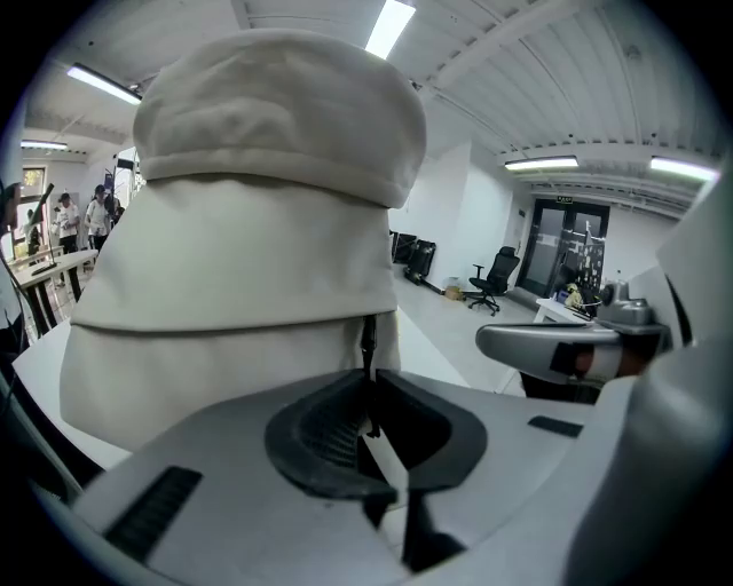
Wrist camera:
nearer of the surface at x=474, y=175 and the surface at x=460, y=362 ... The surface at x=460, y=362.
3D distance between the surface at x=269, y=183 and the surface at x=491, y=248 ... 4.04 m.
sensor-to-surface at x=491, y=248 distance ... 3.08 m.
the surface at x=401, y=264 vs the surface at x=375, y=303 farther ... The surface at x=401, y=264.
straight-line distance the surface at x=332, y=307 to the surface at x=460, y=362 ... 1.71 m.
the surface at x=332, y=307 distance from viewpoint ... 0.11 m.
